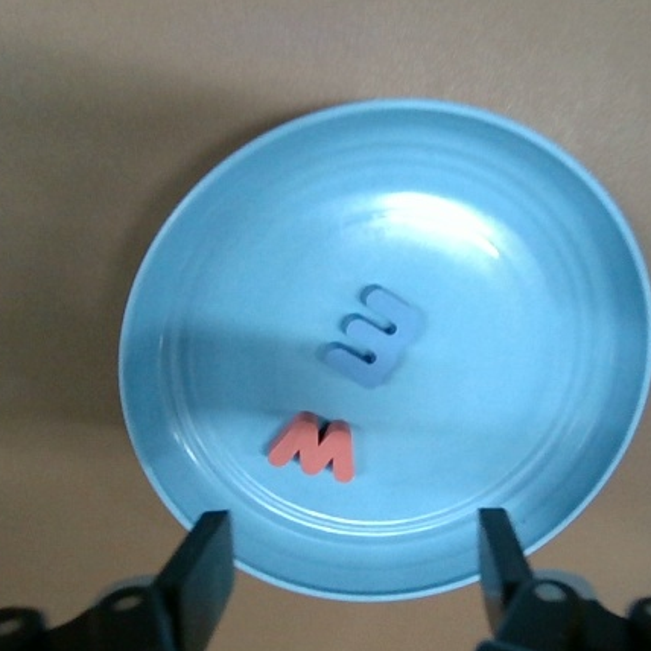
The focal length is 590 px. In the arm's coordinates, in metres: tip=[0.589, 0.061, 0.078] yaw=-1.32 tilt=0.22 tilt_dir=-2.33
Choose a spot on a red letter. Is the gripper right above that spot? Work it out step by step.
Red letter: at (301, 441)
Where the gripper would land: (342, 406)
Offset right in the picture ≈ -0.016 m
Offset up in the picture ≈ -0.011 m
Picture right, in the arm's axes = (cos(yaw), sin(yaw)) = (cos(-1.32), sin(-1.32)) = (0.248, -0.969)
Picture up, in the arm's axes = (-sin(yaw), cos(yaw)) = (0.969, 0.248)
Move = offset right × picture right + offset up × picture up = -0.016 × (0.248, -0.969) + (-0.011) × (0.969, 0.248) = (-0.015, 0.013) m
Target = tip + move = (0.589, 0.061) + (-0.015, 0.013) = (0.574, 0.074) m
Length of the move = √((-0.015)² + 0.013²) = 0.01985 m
Lined up (within 0.02 m)? 0.01985 < 0.02, so yes
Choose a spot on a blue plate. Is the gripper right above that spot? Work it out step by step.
Blue plate: at (402, 274)
Where the gripper would land: (342, 406)
Offset right in the picture ≈ 0.025 m
Offset up in the picture ≈ 0.054 m
Picture right, in the arm's axes = (cos(yaw), sin(yaw)) = (cos(-1.32), sin(-1.32)) = (0.248, -0.969)
Picture up, in the arm's axes = (-sin(yaw), cos(yaw)) = (0.969, 0.248)
Move = offset right × picture right + offset up × picture up = 0.025 × (0.248, -0.969) + 0.054 × (0.969, 0.248) = (0.059, -0.011) m
Target = tip + move = (0.589, 0.061) + (0.059, -0.011) = (0.648, 0.050) m
Length of the move = √(0.059² + (-0.011)²) = 0.060 m
Lined up (within 0.02 m)? 0.060 ≥ 0.02, so no
